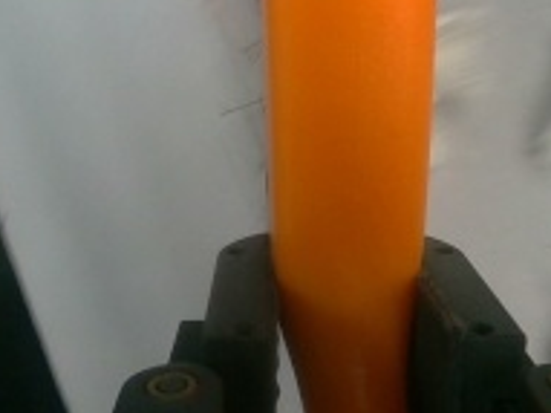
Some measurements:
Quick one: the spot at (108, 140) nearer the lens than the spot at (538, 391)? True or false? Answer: false
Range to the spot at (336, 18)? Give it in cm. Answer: 8.3 cm
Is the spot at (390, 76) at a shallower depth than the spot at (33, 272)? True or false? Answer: true
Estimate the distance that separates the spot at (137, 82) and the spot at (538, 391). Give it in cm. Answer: 14.2 cm
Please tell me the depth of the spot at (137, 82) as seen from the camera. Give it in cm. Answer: 18.0 cm
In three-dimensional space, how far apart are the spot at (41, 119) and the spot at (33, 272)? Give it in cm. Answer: 4.6 cm
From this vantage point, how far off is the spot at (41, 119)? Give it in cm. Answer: 18.6 cm
